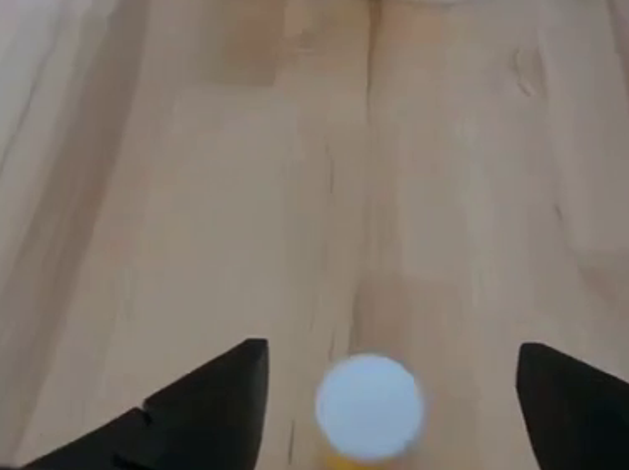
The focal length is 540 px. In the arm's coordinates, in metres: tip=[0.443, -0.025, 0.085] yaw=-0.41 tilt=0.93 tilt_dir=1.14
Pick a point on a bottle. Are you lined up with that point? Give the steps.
Bottle: pixel (371, 415)
Where the gripper would land if lowered vertically: (393, 415)
Offset right in the picture ≈ -0.005 m
Offset up in the picture ≈ 0.000 m
Picture right, in the arm's axes = (cos(yaw), sin(yaw)) = (cos(-0.41), sin(-0.41)) = (0.917, -0.399)
Picture up, in the arm's axes = (-sin(yaw), cos(yaw)) = (0.399, 0.917)
Move = offset right × picture right + offset up × picture up = -0.005 × (0.917, -0.399) + 0.000 × (0.399, 0.917) = (-0.005, 0.002) m
Goal = tip + move = (0.443, -0.025) + (-0.005, 0.002) = (0.438, -0.023) m
Length of the move = √((-0.005)² + 0.002²) = 0.005 m
Lined up (within 0.02 m)? 0.005 < 0.02, so yes
